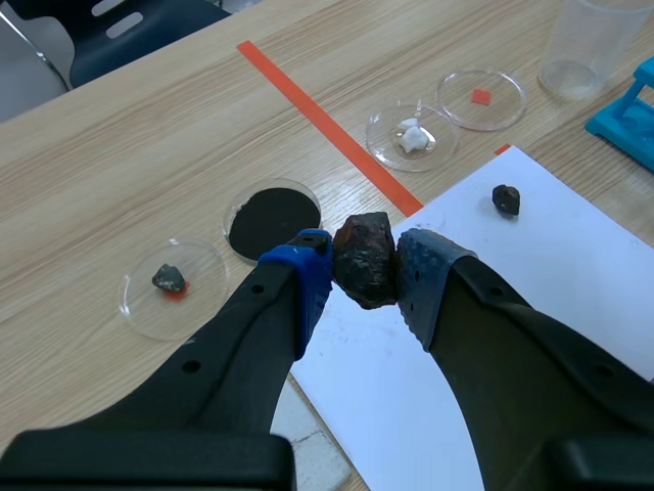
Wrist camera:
- Give the depth of the mineral relative to the camera. Report lengths in mm.
- 140 mm
- What depth does the camera see the iron filings at? Report lengths in mm.
- 369 mm
- The mineral width? Report lengths in mm.
- 22 mm
- Let me know the length of the mineral. Report lengths in mm.
- 34 mm
